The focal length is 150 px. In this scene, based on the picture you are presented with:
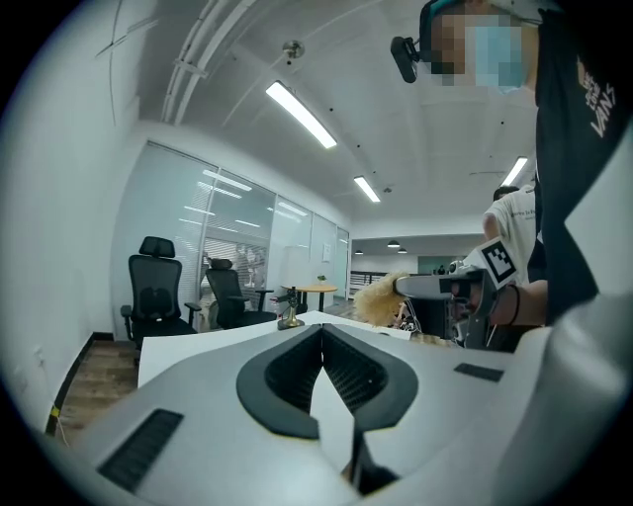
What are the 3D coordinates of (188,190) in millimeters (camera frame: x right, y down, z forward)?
(-1686, -799, 1501)

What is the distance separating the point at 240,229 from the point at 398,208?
172.27 inches

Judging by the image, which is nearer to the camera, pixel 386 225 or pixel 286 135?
pixel 286 135

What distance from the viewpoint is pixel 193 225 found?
1586 mm

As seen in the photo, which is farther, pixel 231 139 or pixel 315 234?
pixel 315 234

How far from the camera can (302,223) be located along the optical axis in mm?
3197

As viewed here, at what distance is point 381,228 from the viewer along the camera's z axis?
451.6cm

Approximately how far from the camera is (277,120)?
2137 mm

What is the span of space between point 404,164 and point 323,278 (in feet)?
11.11

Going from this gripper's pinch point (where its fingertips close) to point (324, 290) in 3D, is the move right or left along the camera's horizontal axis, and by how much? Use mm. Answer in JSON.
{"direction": "right", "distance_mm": 101}

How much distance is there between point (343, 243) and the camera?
185.54 inches

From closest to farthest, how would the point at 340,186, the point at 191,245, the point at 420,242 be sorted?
1. the point at 191,245
2. the point at 340,186
3. the point at 420,242

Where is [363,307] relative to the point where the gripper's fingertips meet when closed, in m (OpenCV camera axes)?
(0.055, 0.025, 0.084)

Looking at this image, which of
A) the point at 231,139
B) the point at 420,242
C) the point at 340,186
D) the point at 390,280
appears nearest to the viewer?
the point at 390,280

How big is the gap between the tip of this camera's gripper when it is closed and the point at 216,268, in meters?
1.86

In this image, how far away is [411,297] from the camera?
0.586 ft

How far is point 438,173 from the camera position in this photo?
3.06 metres

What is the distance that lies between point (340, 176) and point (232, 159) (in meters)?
2.77

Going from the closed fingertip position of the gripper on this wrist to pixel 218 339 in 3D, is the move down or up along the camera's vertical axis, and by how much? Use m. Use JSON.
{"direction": "down", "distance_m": 0.274}

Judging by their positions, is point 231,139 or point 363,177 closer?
point 231,139

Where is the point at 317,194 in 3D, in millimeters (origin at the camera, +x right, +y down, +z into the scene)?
(2, -1488, 3726)

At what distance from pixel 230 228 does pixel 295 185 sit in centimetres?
172.9

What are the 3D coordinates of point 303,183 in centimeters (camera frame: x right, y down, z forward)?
(-34.2, -158.3, 327.2)

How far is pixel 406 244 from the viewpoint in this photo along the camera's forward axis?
16.808 feet

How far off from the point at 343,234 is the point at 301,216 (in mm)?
1960

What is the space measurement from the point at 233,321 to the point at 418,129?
4.21 meters

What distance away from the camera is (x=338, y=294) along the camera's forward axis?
175.69 inches
